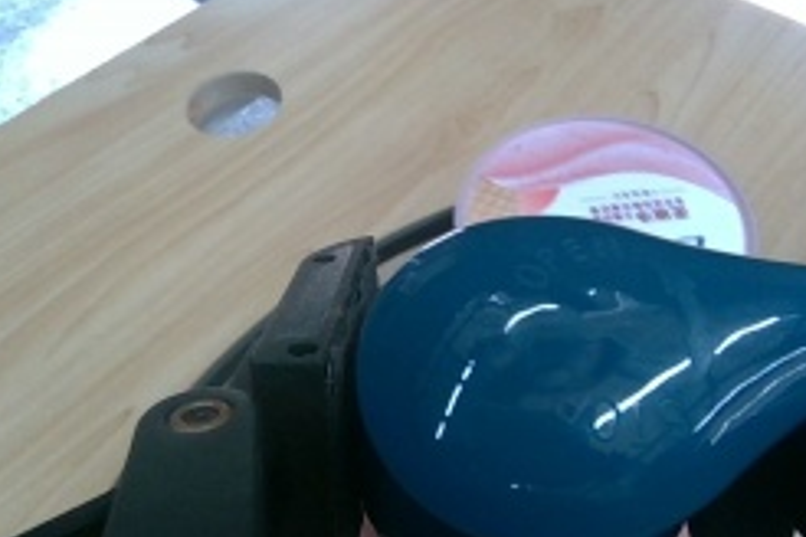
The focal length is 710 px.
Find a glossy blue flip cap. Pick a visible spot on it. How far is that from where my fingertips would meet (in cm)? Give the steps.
Where the fingertips would meet: at (503, 322), depth ≈ 11.4 cm
Glossy blue flip cap: at (594, 361), depth ≈ 7.3 cm
Forward = object depth - fingertip depth = 7.3 - 11.4 = -4.1 cm
Right of the fingertips ≈ 0.6 cm
Down from the fingertips ≈ 0.1 cm
Total distance = sqrt(forward^2 + right^2 + down^2) = sqrt((-4.1)^2 + 0.6^2 + 0.1^2) = 4.1 cm
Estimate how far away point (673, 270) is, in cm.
7.9
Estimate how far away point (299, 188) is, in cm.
33.9
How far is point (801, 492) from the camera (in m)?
0.078
